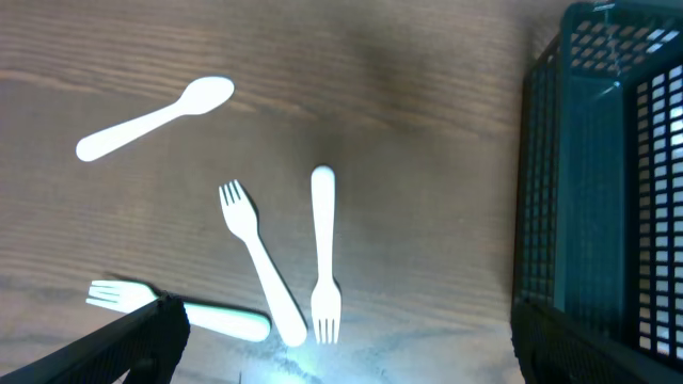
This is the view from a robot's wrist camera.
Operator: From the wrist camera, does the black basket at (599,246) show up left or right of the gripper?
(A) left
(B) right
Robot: B
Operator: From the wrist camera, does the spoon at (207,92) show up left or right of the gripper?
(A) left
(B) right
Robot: A
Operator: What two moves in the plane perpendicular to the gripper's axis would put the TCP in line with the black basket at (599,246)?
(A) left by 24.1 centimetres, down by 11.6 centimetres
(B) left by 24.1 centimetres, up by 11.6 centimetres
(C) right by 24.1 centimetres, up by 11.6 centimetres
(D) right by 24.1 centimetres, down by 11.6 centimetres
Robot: D
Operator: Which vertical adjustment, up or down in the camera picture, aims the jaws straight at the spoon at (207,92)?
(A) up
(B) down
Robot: A
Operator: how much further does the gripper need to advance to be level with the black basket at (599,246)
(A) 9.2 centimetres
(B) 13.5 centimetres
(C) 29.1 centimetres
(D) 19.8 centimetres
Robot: D
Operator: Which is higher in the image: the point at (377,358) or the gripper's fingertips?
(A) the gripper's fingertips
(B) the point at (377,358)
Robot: A
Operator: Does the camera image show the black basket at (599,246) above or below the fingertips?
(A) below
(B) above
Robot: B
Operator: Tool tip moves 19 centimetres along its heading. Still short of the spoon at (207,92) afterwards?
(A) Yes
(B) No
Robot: A
